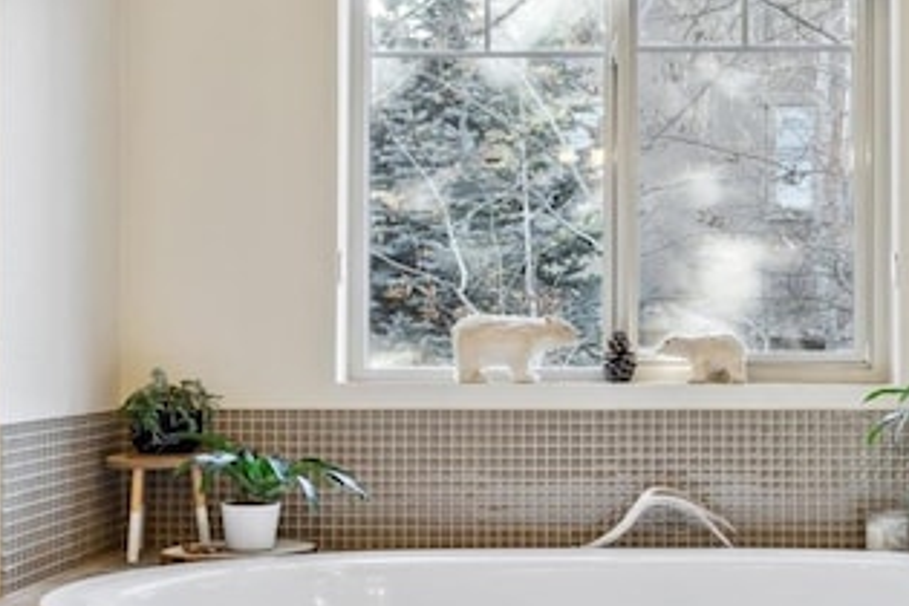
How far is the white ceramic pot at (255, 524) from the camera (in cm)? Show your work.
Opposite edges: (221, 522), (280, 522)
Physical size ≈ 11.1 cm
Size in the image = 280 - 221 = 59 px
Focal length ≈ 1300 px
Distance = focal length × physical size / size in the image = 1300 × 11.1 / 59 = 244.6 cm
